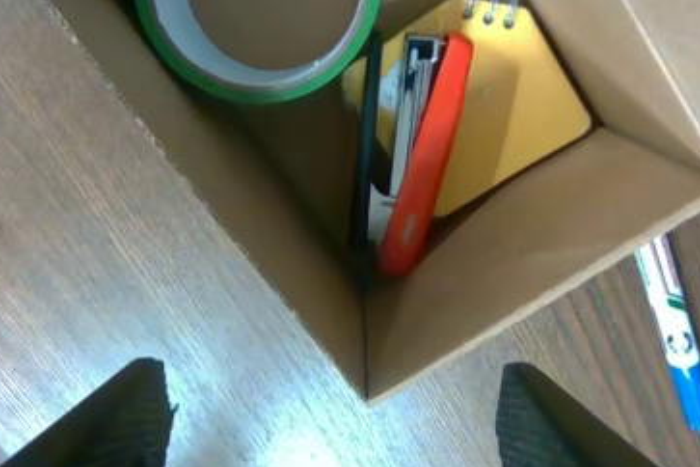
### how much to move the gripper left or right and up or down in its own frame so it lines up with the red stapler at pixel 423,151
3.4 cm to the right / 3.0 cm down

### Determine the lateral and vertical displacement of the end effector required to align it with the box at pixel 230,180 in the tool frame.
3.8 cm to the left / 2.9 cm down

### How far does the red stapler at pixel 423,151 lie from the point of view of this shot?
24.9 cm

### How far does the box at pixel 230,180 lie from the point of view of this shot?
22.3 cm

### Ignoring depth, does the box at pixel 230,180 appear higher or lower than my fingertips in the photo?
higher

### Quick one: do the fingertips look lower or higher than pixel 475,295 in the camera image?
lower

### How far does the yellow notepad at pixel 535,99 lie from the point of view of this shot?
26.3 cm

